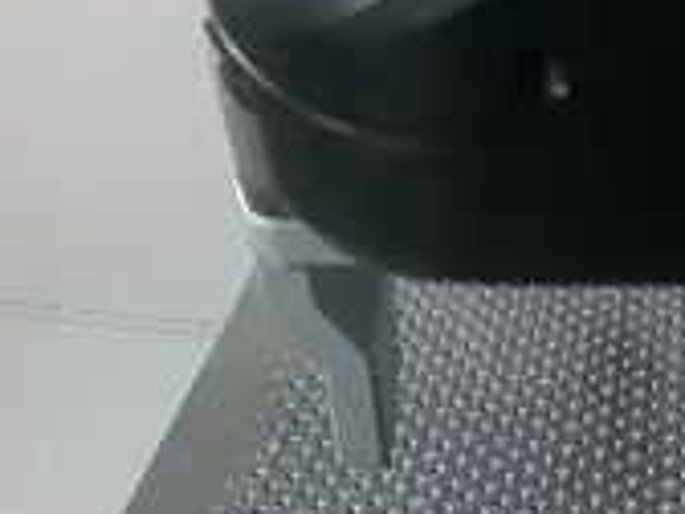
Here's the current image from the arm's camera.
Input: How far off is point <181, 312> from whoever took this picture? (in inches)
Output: 74.3 inches
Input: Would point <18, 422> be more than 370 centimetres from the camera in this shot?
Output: no
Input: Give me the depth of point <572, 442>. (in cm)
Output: 71.7 centimetres
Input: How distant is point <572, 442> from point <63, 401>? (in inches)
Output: 47.6 inches
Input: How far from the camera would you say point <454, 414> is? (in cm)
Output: 74.4 centimetres
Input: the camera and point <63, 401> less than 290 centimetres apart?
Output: yes
